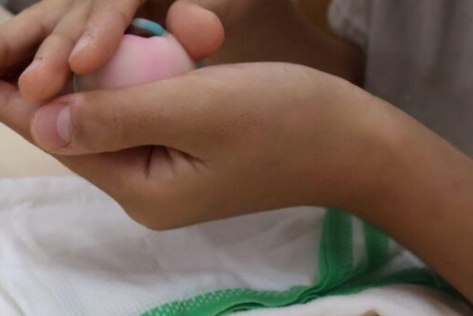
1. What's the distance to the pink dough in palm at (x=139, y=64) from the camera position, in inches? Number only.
18.3
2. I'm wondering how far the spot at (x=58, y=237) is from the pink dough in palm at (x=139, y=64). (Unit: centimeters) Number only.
8.6
